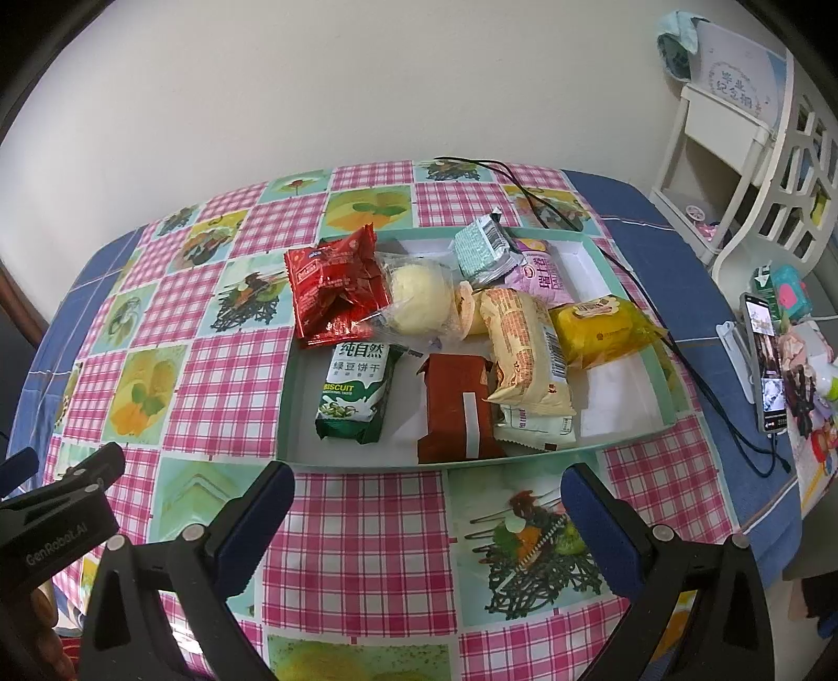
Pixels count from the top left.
If I'm facing the camera, should I look to my right or left of the yellow packet at 603,329 to find the green biscuit packet at 356,388?
right
If a laser dot intended for the pink packet at 537,277 fell on the green biscuit packet at 356,388, would the dot be off to the left or right of where it should be?
left
Suppose a fan blew on the yellow packet at 603,329 from the side that faces away from the centre of the picture. Which way would it get pushed, left or right?
left
